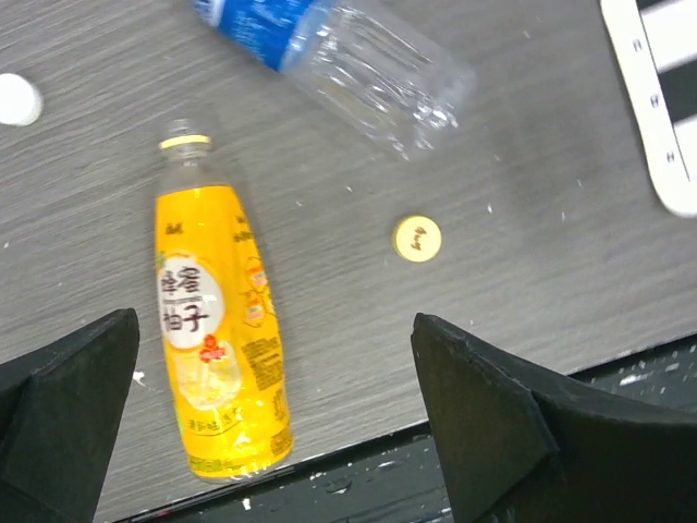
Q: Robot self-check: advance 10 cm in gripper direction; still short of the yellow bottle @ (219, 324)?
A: no
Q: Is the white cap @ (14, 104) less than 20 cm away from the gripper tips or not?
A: no
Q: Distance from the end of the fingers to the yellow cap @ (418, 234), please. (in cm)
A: 18.5 cm
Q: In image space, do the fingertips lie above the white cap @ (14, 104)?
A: no
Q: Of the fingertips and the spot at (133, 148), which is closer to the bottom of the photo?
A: the fingertips
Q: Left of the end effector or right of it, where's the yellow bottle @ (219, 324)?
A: left
